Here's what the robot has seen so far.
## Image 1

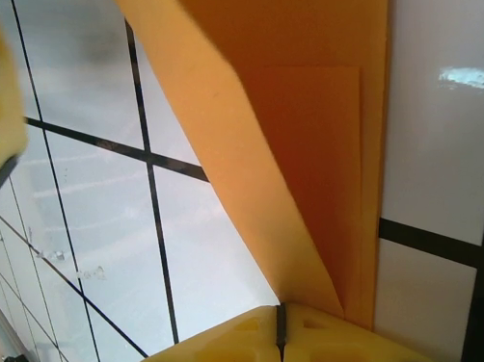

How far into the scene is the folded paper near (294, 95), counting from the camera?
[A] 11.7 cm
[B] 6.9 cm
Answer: [B] 6.9 cm
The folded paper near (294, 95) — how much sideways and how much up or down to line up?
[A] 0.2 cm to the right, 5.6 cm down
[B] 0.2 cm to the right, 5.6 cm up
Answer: [B] 0.2 cm to the right, 5.6 cm up
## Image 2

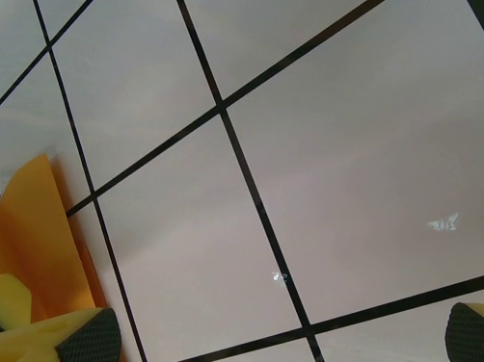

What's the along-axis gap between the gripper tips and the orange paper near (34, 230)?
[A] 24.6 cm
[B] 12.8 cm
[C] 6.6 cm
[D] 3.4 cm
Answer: [B] 12.8 cm
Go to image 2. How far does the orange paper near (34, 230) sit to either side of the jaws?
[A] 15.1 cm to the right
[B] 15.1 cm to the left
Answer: [B] 15.1 cm to the left
